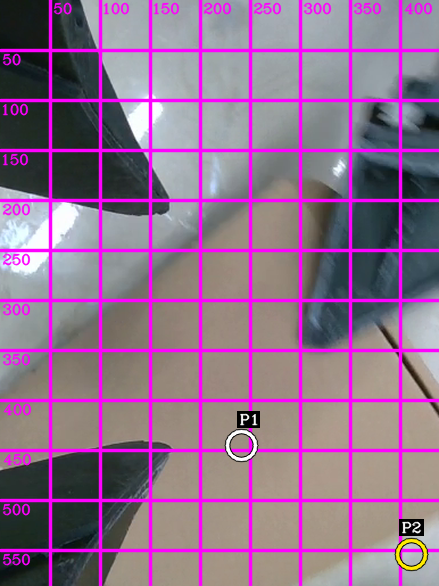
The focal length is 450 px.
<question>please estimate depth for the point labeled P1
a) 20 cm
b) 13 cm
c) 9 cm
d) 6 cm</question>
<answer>a</answer>
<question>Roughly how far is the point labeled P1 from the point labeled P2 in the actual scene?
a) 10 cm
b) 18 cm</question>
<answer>b</answer>
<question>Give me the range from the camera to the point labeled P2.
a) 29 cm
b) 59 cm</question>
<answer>a</answer>
